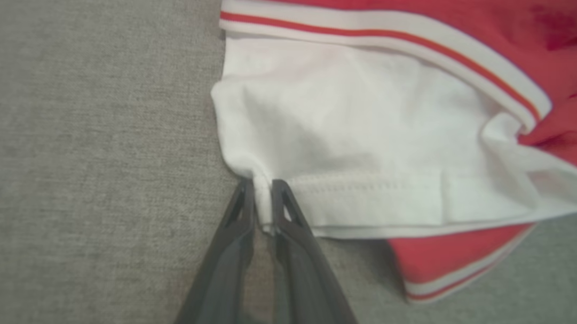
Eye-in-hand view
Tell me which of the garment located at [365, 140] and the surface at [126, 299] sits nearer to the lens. The surface at [126, 299].
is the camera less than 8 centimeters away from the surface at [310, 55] No.
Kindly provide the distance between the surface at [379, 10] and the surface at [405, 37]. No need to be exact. 2 centimeters.
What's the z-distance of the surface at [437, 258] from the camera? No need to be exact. 9 centimeters.
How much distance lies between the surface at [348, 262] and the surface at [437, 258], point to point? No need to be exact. 3 centimeters.
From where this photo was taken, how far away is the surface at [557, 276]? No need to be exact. 12 centimeters.
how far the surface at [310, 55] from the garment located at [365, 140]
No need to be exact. 6 centimeters.
